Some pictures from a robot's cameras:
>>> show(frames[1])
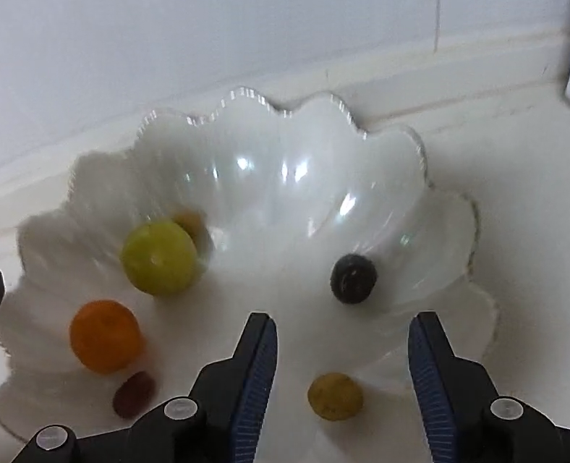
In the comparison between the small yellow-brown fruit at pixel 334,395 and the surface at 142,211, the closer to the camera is the small yellow-brown fruit at pixel 334,395.
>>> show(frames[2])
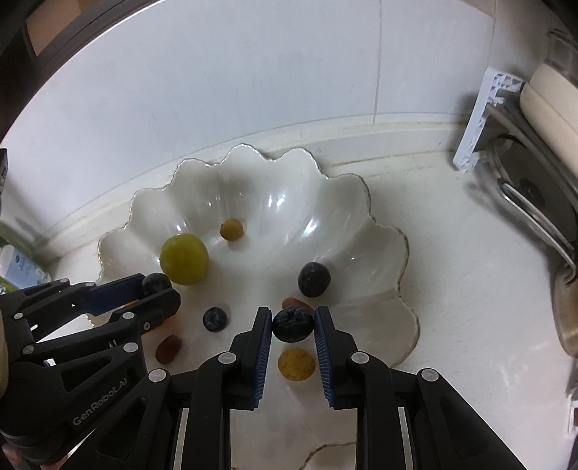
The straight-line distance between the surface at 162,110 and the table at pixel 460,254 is 0.351 metres.
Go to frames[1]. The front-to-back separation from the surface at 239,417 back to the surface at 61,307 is 0.188 metres.
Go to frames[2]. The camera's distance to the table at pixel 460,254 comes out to 0.206 metres.
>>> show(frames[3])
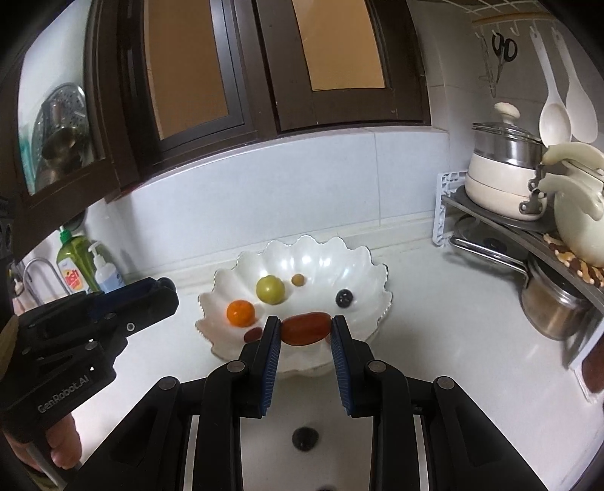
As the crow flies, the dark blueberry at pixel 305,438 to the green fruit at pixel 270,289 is 0.231 metres.
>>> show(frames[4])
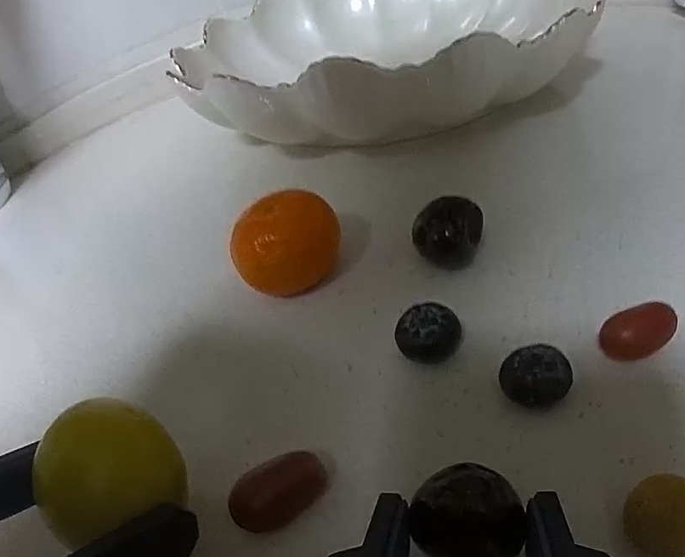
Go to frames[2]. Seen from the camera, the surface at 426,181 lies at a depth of 0.265 metres.
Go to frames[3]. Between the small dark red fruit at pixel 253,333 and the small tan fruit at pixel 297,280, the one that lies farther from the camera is the small tan fruit.
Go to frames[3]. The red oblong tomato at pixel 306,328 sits 0.116 metres from the camera.
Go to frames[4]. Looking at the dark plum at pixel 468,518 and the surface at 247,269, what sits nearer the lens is the dark plum at pixel 468,518.
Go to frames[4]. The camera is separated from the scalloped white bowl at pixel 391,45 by 0.402 metres.
